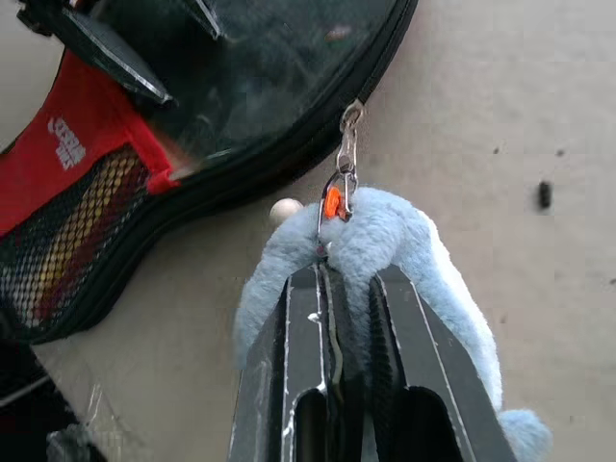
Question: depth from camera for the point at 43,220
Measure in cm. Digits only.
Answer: 19.7

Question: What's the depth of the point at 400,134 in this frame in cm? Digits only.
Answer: 14.0

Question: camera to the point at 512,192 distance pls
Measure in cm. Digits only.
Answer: 12.5

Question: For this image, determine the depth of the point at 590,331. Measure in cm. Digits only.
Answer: 11.3

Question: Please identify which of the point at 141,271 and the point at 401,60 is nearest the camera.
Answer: point at 401,60

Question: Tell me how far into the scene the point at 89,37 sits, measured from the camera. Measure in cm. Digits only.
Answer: 15.8

